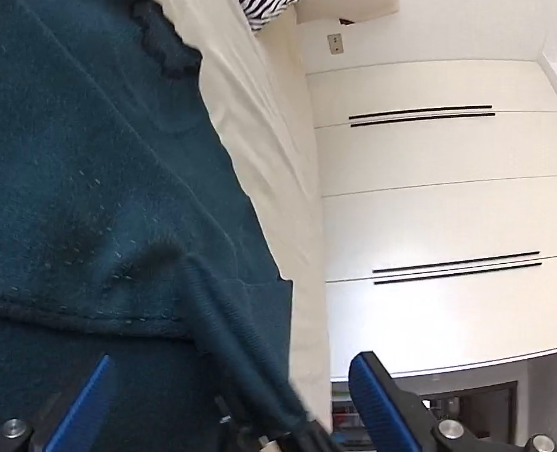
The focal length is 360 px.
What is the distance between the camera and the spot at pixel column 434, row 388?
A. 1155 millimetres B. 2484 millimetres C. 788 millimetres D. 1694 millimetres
B
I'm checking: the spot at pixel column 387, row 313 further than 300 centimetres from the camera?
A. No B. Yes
A
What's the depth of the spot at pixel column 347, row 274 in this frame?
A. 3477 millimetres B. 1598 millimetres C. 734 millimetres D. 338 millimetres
B
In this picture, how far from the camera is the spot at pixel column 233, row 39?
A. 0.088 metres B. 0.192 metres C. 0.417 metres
C
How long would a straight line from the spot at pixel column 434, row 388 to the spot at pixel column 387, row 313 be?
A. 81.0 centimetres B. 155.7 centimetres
B
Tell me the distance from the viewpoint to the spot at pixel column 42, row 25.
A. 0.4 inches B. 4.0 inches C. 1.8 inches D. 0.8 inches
B
